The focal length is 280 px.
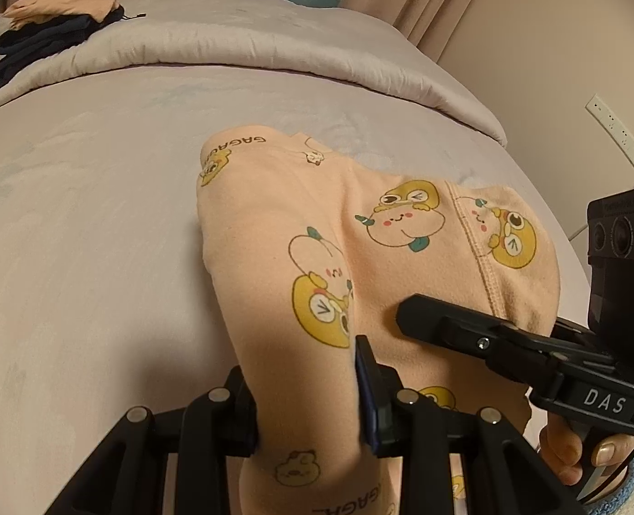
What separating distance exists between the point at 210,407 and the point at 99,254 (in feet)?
0.52

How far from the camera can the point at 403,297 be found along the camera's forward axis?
13.1cm

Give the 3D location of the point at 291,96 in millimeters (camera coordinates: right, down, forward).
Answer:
(-38, -237, 366)

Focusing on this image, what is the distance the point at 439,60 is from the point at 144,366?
1.60m

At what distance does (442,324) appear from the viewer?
11.4 cm

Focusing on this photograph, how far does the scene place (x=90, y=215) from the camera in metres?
0.17

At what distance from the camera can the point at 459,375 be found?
11.4cm

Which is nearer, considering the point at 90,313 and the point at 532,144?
the point at 90,313

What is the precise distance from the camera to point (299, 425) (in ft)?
0.23

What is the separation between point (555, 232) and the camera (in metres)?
0.48

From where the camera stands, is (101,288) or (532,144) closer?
(101,288)

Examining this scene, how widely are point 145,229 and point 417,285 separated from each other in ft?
0.60

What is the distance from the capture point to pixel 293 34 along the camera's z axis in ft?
1.34

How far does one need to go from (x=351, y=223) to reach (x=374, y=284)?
35 millimetres

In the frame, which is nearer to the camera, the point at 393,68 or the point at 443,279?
the point at 443,279

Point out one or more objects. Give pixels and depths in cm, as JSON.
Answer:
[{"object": "peach garment", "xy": [362, 257], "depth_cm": 14.0}]

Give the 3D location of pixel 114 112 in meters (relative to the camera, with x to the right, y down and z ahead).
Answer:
(-0.248, -0.183, 0.244)

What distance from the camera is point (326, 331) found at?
84 mm
